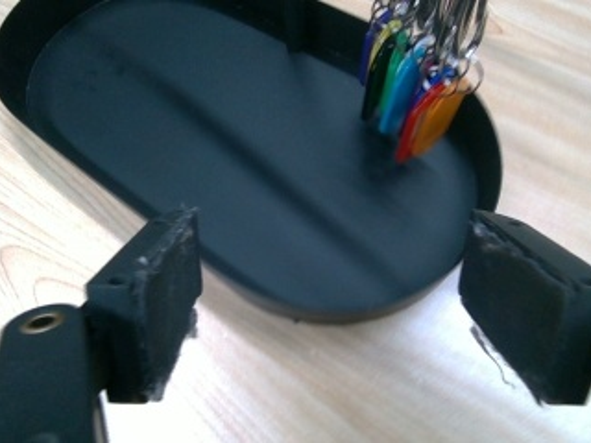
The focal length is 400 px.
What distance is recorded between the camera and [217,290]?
19.2cm

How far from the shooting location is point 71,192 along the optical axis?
22.0cm

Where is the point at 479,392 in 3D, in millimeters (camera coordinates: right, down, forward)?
(77, 72, 167)

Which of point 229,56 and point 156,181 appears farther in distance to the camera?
point 229,56

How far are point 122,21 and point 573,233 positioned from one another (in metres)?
0.302

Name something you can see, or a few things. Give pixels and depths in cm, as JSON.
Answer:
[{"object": "tray floor", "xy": [213, 139], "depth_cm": 22.8}, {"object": "tags", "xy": [410, 87], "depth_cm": 18.3}]

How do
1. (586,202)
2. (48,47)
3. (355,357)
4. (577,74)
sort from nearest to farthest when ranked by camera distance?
(355,357), (586,202), (577,74), (48,47)

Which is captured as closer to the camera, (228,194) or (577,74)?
(228,194)

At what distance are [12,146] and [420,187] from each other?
0.235 metres

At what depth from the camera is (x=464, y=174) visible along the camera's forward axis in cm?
21.0

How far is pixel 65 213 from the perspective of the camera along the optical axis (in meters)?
0.215

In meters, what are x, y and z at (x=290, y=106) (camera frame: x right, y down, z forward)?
(-0.003, -0.067, 0.234)

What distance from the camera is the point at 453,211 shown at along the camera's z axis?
20.1cm

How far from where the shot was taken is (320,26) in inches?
9.48

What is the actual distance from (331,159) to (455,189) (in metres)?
0.066

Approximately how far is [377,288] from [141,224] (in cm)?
12.4

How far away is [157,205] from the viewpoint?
8.37 inches

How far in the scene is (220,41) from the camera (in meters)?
0.259
